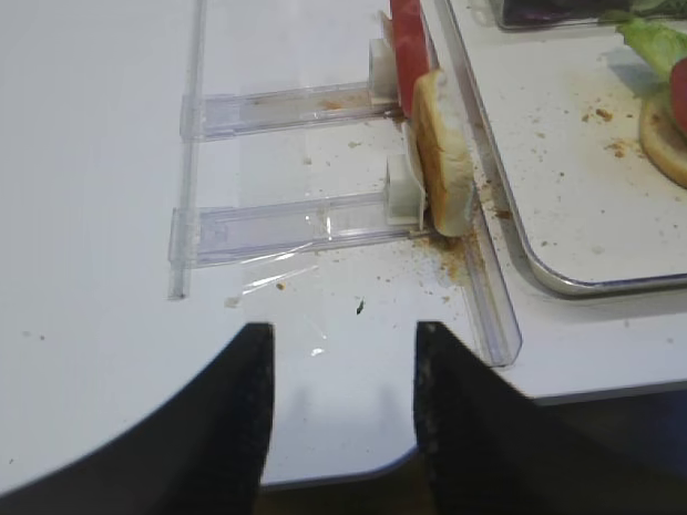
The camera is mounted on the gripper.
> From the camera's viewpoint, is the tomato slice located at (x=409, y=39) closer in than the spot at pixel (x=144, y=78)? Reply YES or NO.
YES
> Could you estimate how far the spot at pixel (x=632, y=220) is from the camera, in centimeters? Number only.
31.7
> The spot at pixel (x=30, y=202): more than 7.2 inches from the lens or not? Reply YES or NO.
YES
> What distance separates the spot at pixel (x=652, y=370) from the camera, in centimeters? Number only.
27.6
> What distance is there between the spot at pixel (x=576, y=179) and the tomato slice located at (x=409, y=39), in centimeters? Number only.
13.3
